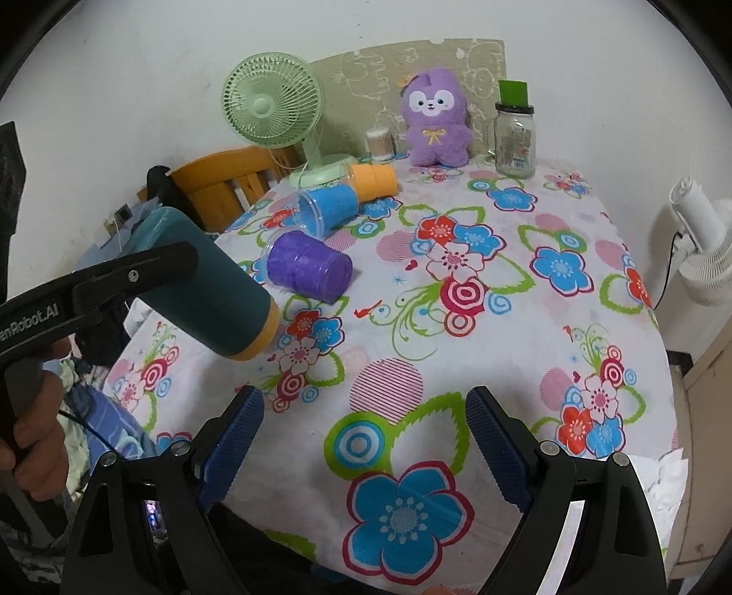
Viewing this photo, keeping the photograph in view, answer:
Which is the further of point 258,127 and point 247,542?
point 258,127

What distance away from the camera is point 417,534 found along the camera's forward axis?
140mm

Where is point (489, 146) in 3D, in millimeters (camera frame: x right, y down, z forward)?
(284, -377, 510)

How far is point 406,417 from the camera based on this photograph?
0.201 metres

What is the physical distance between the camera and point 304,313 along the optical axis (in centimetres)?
30.0

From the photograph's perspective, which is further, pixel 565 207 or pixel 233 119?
pixel 233 119

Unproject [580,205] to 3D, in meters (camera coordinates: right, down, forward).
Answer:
(0.355, -0.176, 0.335)

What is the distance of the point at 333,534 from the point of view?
0.149 m

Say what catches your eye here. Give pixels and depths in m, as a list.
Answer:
- floral tablecloth [457, 348]: 0.230 m
- teal cup [216, 292]: 0.139 m
- purple cup [309, 265]: 0.266 m
- blue cup [328, 208]: 0.364 m
- orange cup [373, 179]: 0.404 m

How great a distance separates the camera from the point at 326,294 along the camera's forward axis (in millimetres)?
279

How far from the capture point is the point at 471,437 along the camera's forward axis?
178 mm

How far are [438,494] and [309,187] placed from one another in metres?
0.598

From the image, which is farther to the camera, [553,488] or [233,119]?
[233,119]

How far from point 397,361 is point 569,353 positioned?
0.510 feet

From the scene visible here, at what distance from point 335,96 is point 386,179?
0.356 metres

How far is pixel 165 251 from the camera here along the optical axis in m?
0.105

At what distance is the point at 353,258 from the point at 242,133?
42.3 cm

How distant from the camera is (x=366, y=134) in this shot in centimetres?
56.2
